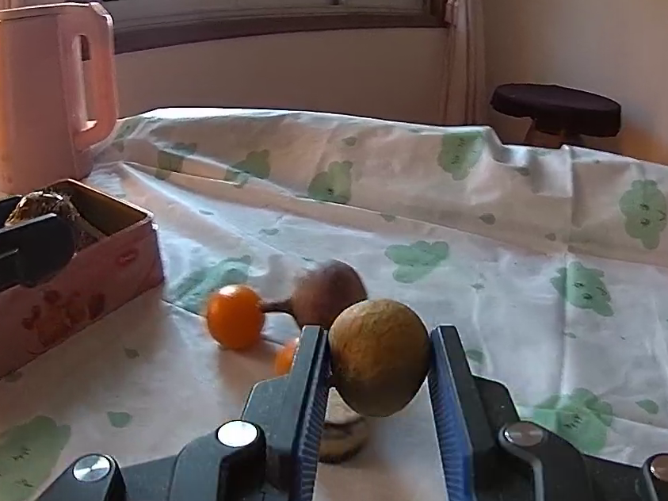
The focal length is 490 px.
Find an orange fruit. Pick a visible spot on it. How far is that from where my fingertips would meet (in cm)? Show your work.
Where the fingertips would meet: pixel (378, 348), depth: about 12.9 cm
Orange fruit: pixel (234, 311), depth: about 25.5 cm
Forward = object depth - fingertip depth = 25.5 - 12.9 = 12.6 cm
Right of the fingertips: about -7.8 cm
Down from the fingertips: about 1.6 cm
Total distance = sqrt(forward^2 + right^2 + down^2) = sqrt(12.6^2 + (-7.8)^2 + 1.6^2) = 14.9 cm
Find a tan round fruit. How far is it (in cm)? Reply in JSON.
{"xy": [379, 342], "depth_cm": 10.6}
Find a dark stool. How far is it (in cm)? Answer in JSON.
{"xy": [564, 113], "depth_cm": 187.6}
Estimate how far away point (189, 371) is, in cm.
24.1
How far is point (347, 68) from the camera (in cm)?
188.5
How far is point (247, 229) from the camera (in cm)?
39.3
